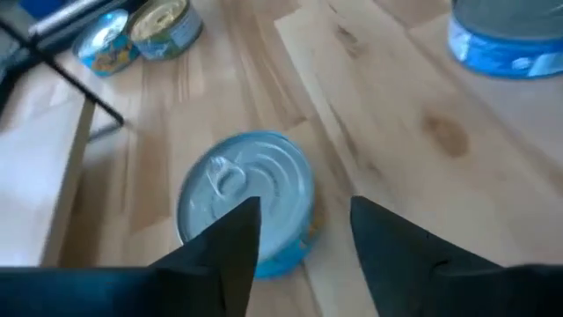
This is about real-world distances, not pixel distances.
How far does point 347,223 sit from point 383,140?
0.061 metres

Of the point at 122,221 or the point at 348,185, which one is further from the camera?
the point at 122,221

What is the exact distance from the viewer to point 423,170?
168 millimetres

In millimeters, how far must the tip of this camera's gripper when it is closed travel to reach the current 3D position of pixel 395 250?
41

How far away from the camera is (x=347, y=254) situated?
0.159 metres

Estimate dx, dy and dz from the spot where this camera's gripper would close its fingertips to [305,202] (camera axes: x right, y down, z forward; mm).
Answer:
(1, 3, 38)

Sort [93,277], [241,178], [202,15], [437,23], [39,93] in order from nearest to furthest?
[93,277]
[241,178]
[437,23]
[202,15]
[39,93]

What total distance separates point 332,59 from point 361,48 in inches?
0.95

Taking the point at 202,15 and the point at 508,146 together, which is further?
the point at 202,15

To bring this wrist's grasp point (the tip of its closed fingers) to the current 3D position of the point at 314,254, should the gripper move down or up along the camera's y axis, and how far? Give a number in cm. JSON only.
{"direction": "down", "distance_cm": 3.5}

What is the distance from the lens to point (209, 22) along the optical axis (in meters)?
0.345

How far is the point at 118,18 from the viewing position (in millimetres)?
362

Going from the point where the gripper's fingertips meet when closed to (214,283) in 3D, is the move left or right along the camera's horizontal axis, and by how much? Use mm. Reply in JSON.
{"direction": "left", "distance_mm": 23}

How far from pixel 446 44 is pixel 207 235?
0.222 metres

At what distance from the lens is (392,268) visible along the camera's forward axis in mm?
74

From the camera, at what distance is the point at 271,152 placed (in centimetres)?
17.1

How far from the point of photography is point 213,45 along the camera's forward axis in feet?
1.033

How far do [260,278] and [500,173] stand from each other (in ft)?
0.478

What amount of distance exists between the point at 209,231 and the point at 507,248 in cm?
14.3

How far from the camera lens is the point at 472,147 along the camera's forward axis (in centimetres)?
16.5

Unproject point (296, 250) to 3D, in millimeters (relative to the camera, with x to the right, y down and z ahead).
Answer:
(7, 48, 155)

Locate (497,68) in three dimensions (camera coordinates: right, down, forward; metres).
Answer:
(0.132, -0.057, 0.174)

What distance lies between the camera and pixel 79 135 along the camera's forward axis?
0.239 meters

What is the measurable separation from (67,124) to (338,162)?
23.5cm

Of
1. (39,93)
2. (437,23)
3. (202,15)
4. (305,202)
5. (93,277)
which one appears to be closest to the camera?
(93,277)

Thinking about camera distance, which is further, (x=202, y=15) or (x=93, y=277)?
(x=202, y=15)

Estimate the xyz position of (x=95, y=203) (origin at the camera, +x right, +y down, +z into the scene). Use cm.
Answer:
(-16.6, 3.8, 24.9)
